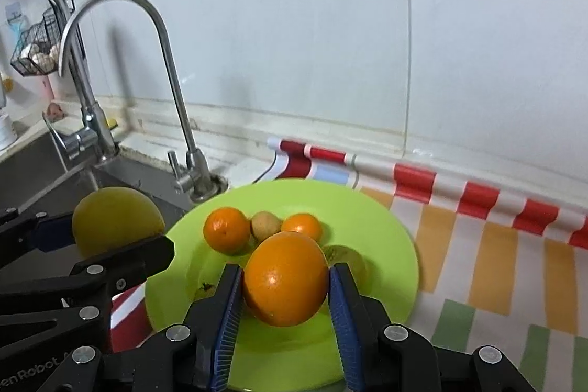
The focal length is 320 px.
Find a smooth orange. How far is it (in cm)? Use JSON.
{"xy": [285, 275], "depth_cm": 10.8}
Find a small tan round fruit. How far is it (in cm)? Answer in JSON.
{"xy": [265, 223], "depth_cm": 28.4}
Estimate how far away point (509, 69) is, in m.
0.220
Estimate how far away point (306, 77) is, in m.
0.345
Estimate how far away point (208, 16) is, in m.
0.366
